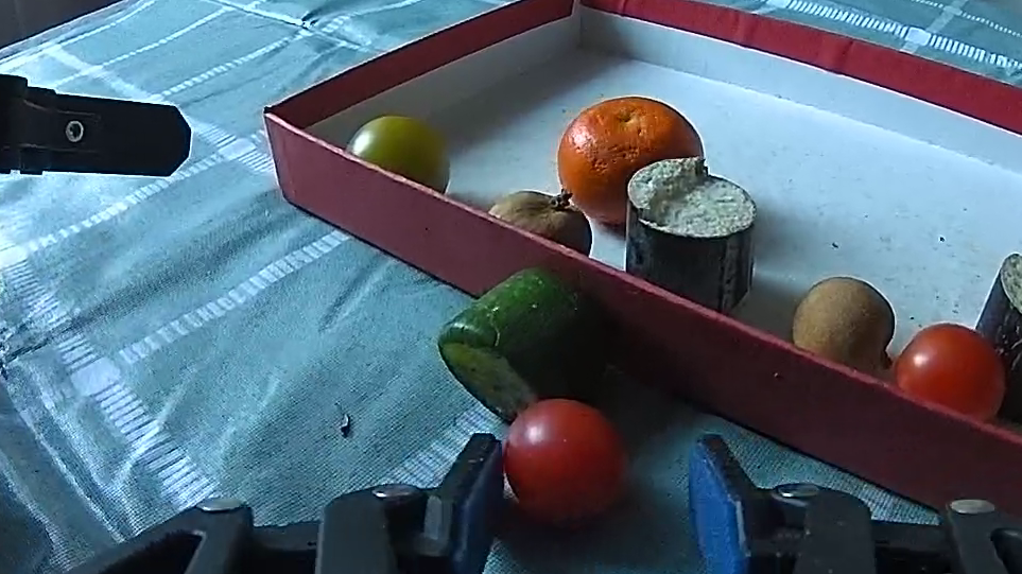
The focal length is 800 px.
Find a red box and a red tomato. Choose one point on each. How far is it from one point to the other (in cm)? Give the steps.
Red box: pixel (816, 394), depth ≈ 16.4 cm
Red tomato: pixel (566, 459), depth ≈ 15.4 cm
Difference in the image plane ≈ 5.4 cm
Depth difference = 16.4 - 15.4 = 1.0 cm
Straight-line distance = √(difference in the image plane² + depth difference²) = √(5.4² + 1.0²) = 5.5 cm
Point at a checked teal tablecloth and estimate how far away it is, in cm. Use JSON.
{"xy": [106, 322], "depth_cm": 21.0}
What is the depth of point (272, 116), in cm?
24.7
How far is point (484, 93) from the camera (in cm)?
33.6
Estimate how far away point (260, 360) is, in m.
0.203
